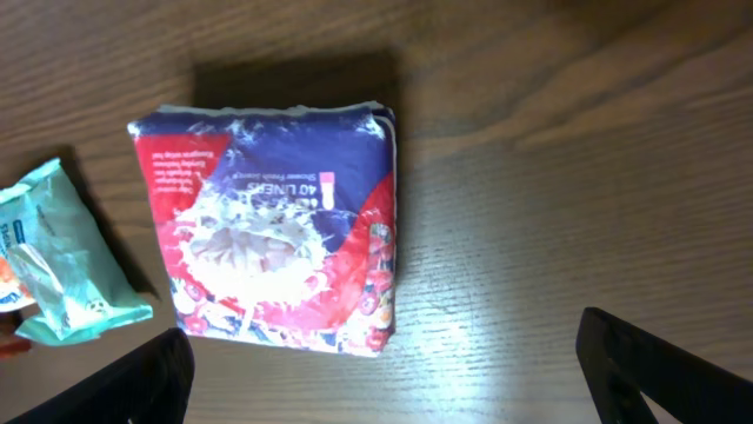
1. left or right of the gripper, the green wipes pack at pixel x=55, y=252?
Left.
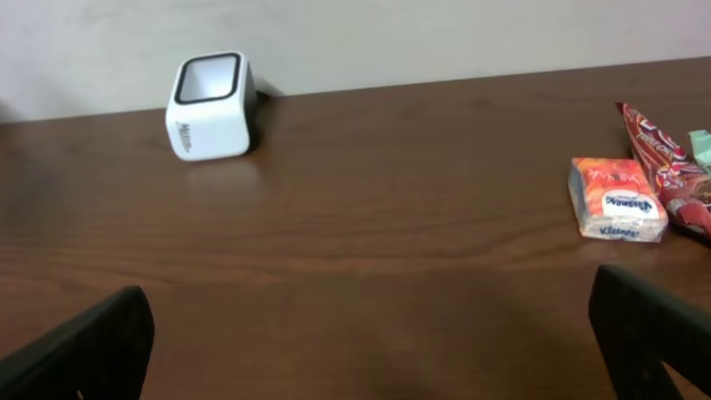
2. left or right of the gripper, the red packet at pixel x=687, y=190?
Right.
